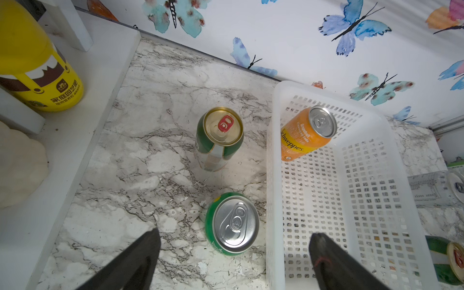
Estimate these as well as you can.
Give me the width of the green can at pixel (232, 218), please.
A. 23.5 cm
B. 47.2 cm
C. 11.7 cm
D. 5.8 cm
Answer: D.
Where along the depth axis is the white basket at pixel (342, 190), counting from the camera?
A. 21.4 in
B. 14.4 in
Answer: B.
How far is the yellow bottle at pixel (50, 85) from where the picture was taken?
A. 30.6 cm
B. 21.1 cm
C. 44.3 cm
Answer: B.
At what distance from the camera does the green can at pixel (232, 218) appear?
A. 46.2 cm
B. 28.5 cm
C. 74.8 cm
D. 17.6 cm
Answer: D.
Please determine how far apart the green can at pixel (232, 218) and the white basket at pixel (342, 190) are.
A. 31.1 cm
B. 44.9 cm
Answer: A.
